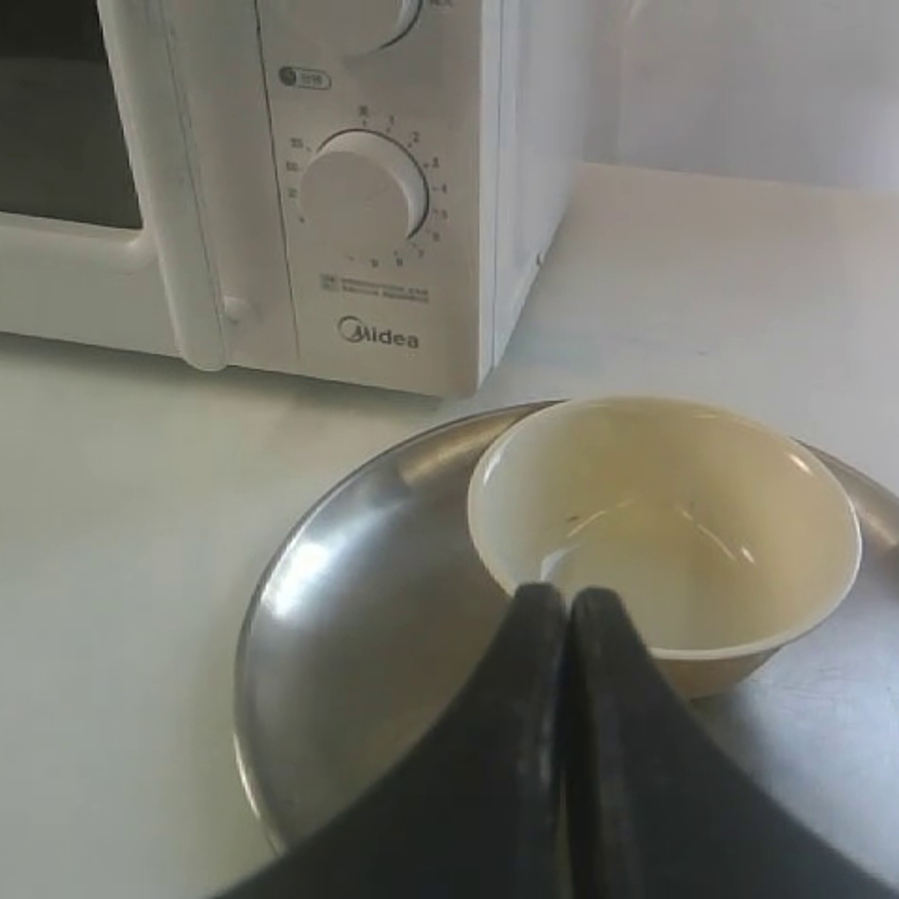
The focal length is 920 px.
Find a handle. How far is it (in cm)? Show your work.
Pixel: (190, 276)
Endpoints: (138, 189), (198, 177)
Apparent size = √((198 - 138)² + (189 - 177)²) = 61 px
Real size ≈ 2.3 cm
Depth = focal length · real size / apparent size = 920 · 2.3 / 61 = 34.7 cm
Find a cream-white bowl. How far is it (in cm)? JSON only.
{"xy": [677, 504], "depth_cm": 36.2}
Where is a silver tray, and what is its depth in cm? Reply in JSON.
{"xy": [898, 725], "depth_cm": 30.6}
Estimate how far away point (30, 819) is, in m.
0.268
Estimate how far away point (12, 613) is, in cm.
32.9
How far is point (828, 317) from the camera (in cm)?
55.8
